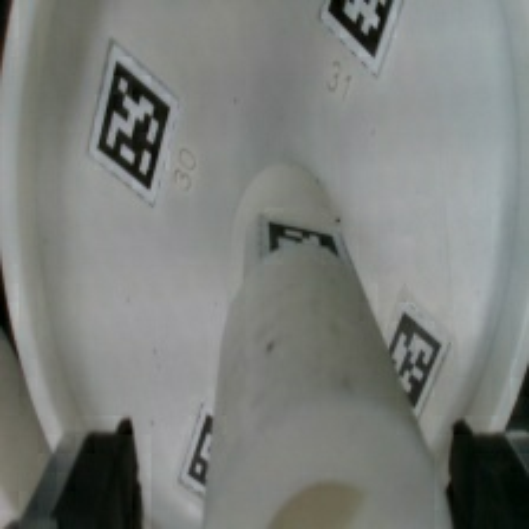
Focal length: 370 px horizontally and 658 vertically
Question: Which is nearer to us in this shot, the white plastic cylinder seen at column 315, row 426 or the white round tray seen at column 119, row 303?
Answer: white plastic cylinder

